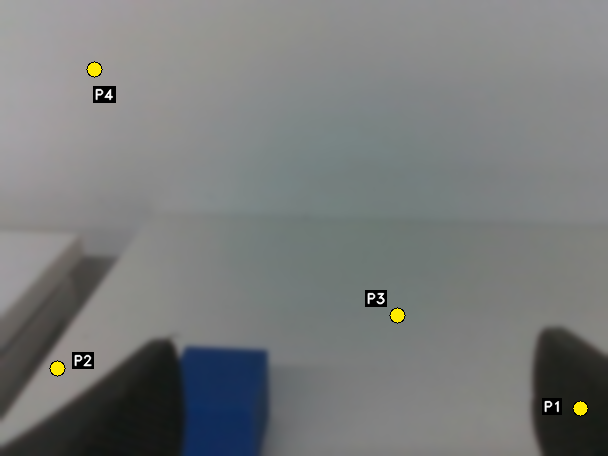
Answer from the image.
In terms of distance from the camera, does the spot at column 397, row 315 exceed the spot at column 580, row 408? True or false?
true

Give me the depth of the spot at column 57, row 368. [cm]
42.0

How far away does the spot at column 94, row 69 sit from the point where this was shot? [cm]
58.8

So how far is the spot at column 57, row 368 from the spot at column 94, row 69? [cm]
30.8

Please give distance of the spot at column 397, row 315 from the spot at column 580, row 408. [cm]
37.9

